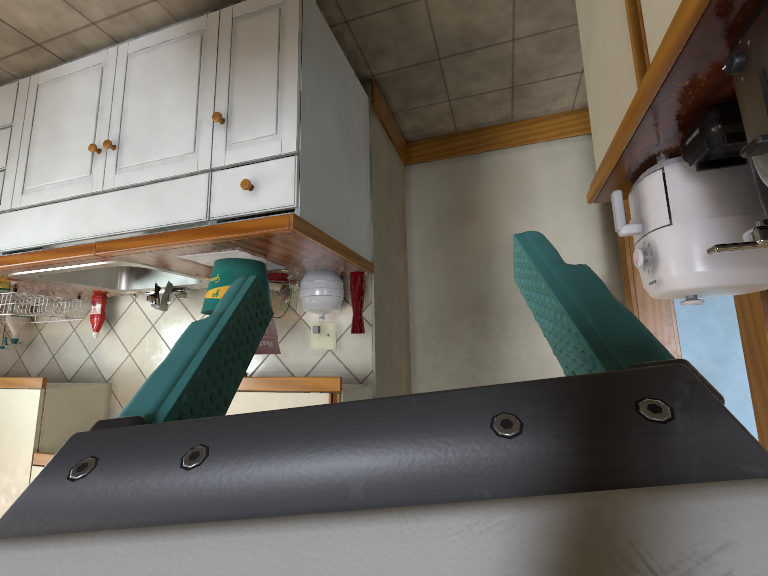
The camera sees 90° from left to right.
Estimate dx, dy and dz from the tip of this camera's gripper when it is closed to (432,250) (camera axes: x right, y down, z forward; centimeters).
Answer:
(27.7, -21.0, 202.5)

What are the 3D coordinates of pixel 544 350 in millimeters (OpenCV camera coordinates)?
(808, 315, 1919)

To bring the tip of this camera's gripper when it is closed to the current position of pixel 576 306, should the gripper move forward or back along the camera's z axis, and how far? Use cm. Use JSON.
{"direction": "back", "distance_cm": 5.4}

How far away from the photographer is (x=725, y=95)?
0.56 m

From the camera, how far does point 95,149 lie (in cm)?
131.5

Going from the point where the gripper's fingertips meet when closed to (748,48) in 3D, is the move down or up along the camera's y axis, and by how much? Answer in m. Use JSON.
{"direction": "up", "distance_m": 0.265}

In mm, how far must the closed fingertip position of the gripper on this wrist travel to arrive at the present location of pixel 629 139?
731

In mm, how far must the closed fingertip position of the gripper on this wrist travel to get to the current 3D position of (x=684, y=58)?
589

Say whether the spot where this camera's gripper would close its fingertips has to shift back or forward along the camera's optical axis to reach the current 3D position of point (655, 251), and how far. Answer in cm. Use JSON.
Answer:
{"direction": "forward", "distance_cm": 58.9}

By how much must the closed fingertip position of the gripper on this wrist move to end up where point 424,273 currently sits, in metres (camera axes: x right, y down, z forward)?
(0.230, -0.078, 2.019)

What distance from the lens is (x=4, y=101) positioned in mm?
1573

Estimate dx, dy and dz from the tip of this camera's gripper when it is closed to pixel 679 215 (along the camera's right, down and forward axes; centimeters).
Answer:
(54.4, -12.9, 54.9)

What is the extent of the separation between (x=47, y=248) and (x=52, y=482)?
5.792 feet

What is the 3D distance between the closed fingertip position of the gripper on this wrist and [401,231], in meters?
2.00

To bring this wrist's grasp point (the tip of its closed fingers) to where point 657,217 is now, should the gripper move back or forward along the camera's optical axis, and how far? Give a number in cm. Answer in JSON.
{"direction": "forward", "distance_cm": 58.2}

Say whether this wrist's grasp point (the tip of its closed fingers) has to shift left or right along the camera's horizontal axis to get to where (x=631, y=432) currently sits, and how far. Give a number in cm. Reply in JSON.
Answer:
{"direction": "right", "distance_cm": 3.4}

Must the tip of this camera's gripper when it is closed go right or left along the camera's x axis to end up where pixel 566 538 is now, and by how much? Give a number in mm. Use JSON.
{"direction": "right", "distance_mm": 20}

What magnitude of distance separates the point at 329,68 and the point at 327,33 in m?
0.13

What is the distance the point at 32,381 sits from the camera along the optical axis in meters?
1.69

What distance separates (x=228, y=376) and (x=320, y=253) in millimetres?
1168
